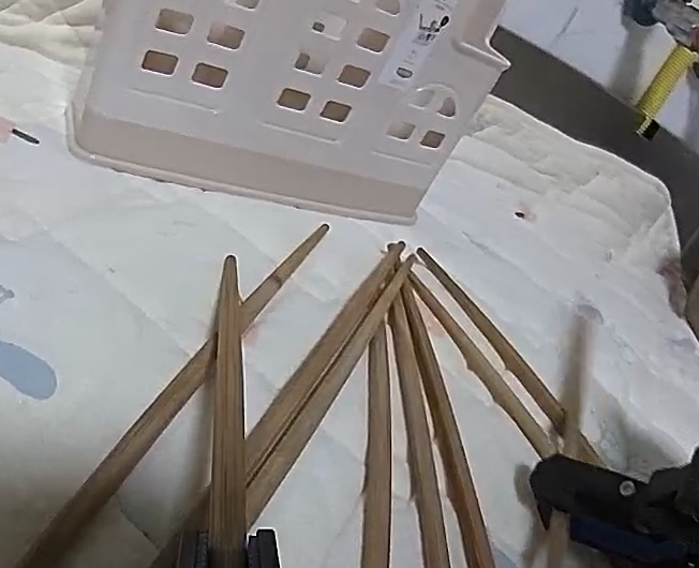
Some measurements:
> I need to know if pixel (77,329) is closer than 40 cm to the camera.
Yes
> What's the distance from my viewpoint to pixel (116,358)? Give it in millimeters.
192 mm
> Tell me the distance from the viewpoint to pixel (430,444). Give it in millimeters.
225 mm
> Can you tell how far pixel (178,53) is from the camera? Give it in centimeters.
25.7 cm
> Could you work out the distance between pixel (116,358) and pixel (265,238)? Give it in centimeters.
11.1 cm
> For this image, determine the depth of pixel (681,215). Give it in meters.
0.645 m
